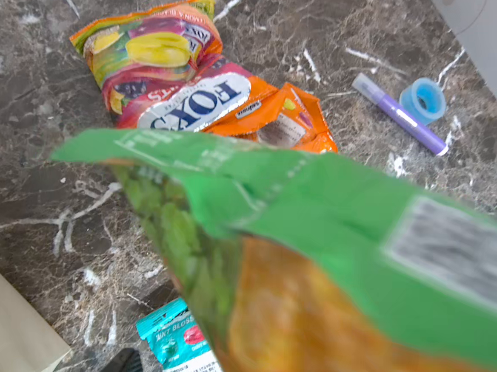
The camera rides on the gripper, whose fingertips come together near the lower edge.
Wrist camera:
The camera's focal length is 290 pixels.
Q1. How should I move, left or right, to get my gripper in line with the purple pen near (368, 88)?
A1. right

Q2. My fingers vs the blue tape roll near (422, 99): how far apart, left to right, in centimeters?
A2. right 20.0 cm

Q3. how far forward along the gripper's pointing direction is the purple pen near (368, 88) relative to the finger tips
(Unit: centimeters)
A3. about 27.9 cm

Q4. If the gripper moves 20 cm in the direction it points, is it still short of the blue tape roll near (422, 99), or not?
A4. yes

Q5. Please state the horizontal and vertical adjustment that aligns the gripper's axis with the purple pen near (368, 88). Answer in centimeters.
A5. right 13.0 cm, then up 4.9 cm

